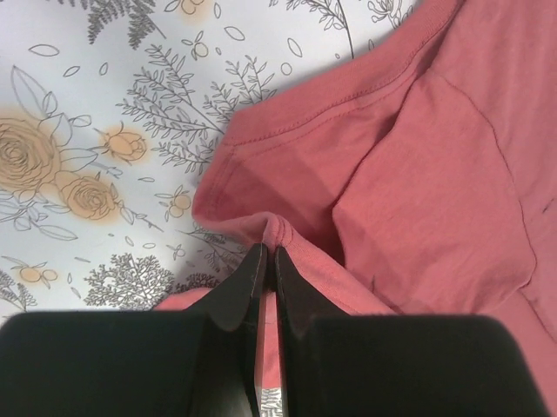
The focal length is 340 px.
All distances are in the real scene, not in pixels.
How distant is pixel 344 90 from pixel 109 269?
181mm

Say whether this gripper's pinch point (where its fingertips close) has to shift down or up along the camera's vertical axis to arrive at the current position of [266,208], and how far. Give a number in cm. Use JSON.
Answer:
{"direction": "up", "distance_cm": 2.0}

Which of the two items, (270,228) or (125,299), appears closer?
(270,228)

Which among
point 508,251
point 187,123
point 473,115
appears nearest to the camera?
point 187,123

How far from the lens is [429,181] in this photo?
224mm

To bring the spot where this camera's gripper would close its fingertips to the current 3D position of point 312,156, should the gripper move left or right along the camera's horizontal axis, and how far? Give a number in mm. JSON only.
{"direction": "right", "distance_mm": 25}

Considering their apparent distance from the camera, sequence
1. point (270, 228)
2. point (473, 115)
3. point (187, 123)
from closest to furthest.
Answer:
point (270, 228)
point (187, 123)
point (473, 115)

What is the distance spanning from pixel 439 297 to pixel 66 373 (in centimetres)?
29.4

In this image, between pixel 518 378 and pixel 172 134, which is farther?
pixel 172 134

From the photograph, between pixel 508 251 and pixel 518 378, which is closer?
pixel 518 378

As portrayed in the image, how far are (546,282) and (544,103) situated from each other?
17.0cm

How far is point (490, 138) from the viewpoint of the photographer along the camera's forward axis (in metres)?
0.222

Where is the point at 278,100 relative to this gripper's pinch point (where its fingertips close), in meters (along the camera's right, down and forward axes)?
(0.005, -0.078, 0.033)

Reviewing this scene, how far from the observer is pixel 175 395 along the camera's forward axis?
2.9 centimetres

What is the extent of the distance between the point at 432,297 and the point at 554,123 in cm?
14.9

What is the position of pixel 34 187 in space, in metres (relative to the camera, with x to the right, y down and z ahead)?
(-0.131, -0.014, 0.187)

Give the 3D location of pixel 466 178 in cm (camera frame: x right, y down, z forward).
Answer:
(13.3, -2.3, 23.1)

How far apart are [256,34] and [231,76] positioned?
0.080 feet

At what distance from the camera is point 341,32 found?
0.179 metres

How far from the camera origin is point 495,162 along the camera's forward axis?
23.3 centimetres

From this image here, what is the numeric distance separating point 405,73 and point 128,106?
0.151 metres

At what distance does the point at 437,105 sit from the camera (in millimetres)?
199

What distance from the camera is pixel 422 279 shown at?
0.261m

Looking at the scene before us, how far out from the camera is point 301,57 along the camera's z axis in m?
0.181

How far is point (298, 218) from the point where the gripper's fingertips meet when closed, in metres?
0.075

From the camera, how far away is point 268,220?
16.7 cm

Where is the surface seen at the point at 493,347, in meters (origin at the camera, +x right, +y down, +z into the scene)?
(0.021, 0.013, 0.031)
